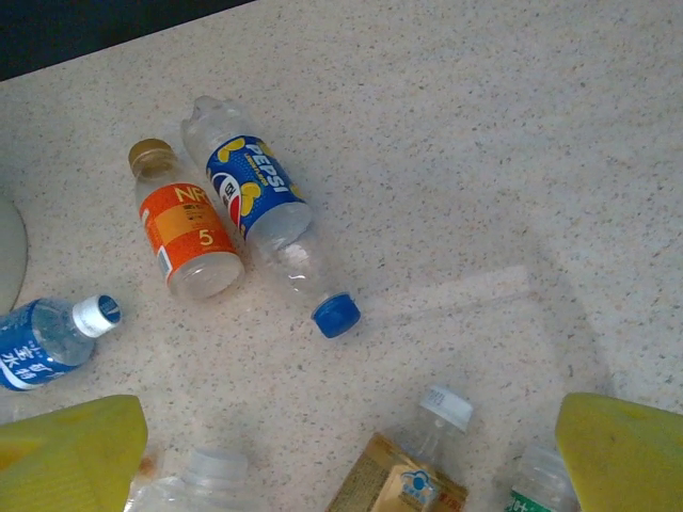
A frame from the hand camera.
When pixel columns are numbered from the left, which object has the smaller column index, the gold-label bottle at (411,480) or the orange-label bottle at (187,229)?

the orange-label bottle

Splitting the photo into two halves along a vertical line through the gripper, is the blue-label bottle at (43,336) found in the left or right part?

left

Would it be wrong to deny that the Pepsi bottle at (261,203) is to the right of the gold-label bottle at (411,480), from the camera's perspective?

no

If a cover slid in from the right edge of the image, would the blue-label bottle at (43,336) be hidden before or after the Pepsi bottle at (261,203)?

after

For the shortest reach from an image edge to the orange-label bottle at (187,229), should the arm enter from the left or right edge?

left

